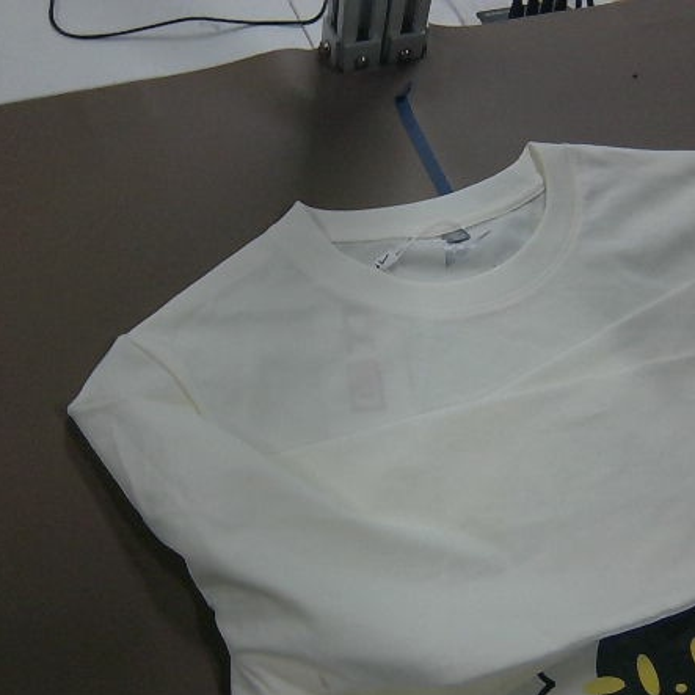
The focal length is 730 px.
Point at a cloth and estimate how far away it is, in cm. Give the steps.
Pixel: (465, 435)
Endpoints: (411, 204), (621, 629)
Size in the image = √((621 − 411)² + (629 − 204)²) = 474 px
Actual size ≈ 27.1 cm
Depth = focal length × actual size ÷ size in the image = 730 × 27.1 ÷ 474 = 41.7 cm
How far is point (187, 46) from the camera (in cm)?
63.9
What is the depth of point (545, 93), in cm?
52.0
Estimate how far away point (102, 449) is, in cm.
35.8
